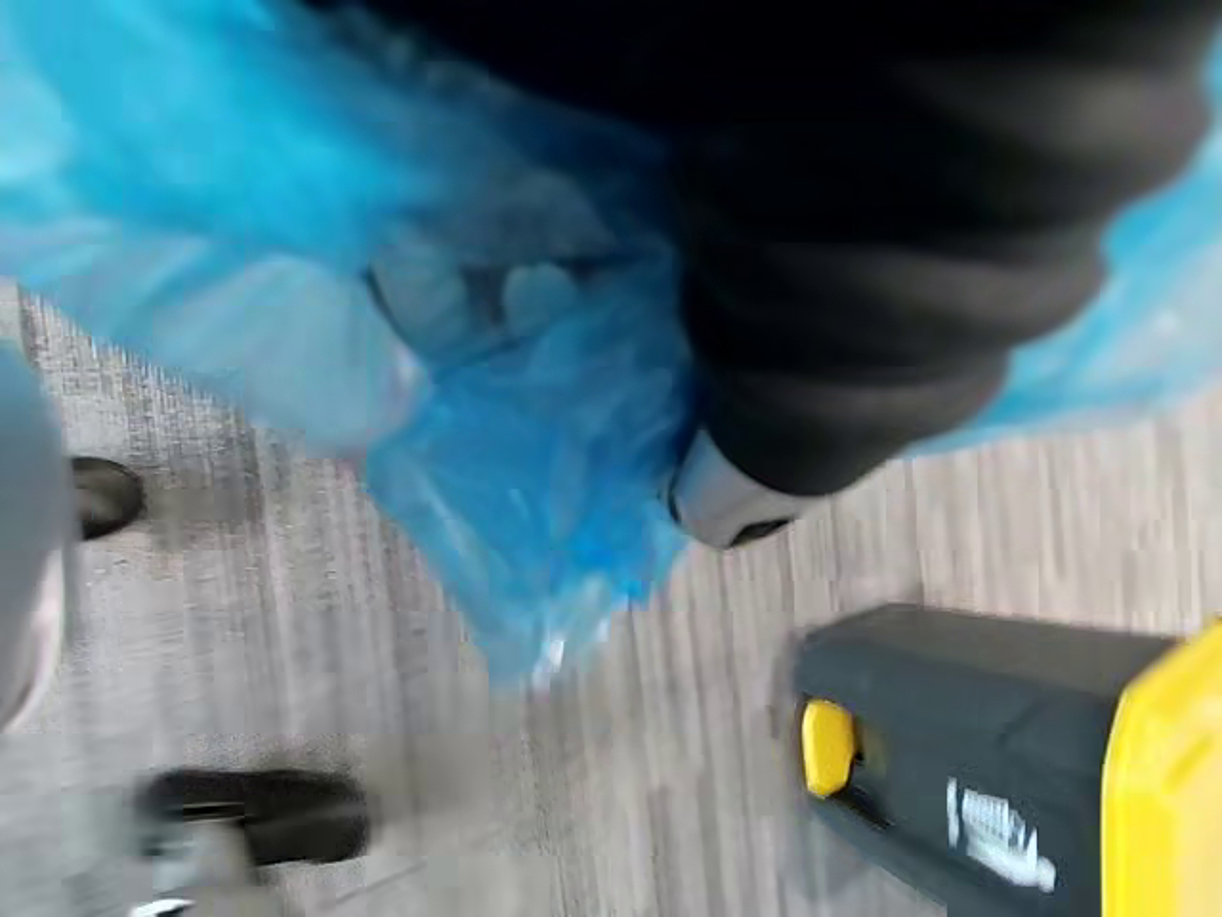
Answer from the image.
What's the grasp width for the yellow lid @ (829, 744)? (in cm)
7.6 centimetres.
The yellow lid @ (829, 744) length? (in cm)
13.1 centimetres.
Which object lies further away from the lens, the trash can @ (1024, 768) or the yellow lid @ (829, 744)?
The yellow lid.
